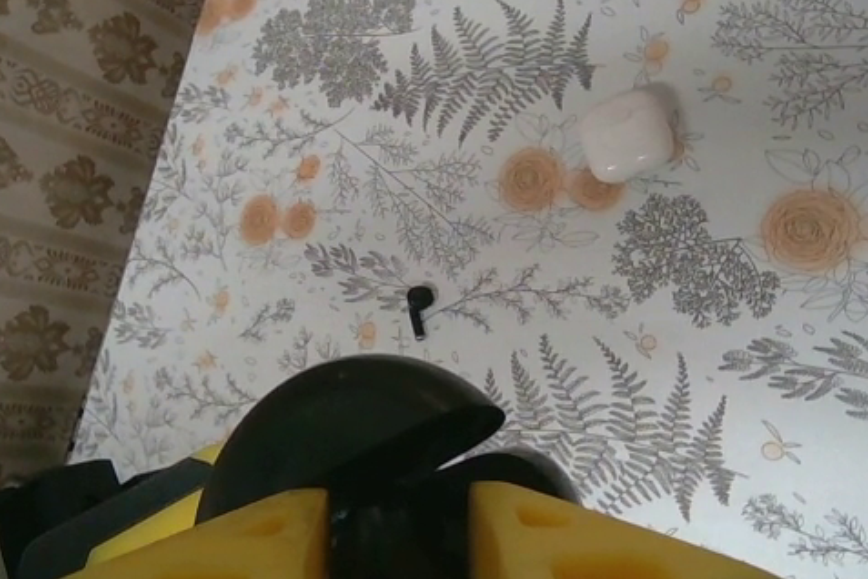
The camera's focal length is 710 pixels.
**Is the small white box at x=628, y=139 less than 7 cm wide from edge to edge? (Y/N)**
Y.

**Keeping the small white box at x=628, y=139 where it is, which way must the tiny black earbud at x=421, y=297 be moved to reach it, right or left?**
Right.

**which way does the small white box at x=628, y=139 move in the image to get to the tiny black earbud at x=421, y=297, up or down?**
Down.

